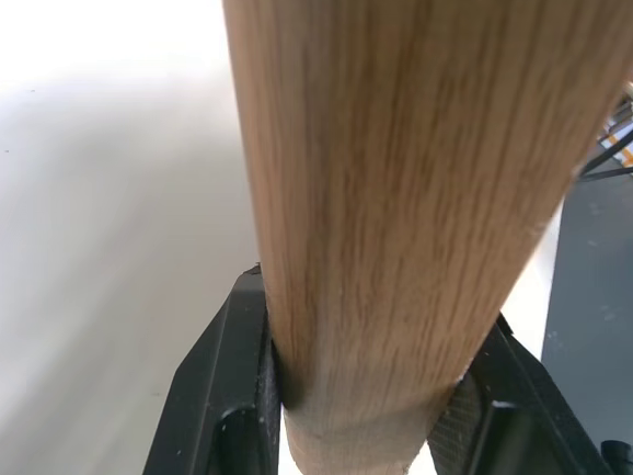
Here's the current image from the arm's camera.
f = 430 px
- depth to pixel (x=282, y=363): 6.7 centimetres
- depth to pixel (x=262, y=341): 6.4 centimetres
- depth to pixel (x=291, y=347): 6.2 centimetres
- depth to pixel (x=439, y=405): 6.9 centimetres
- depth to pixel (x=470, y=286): 5.4 centimetres
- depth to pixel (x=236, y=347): 6.3 centimetres
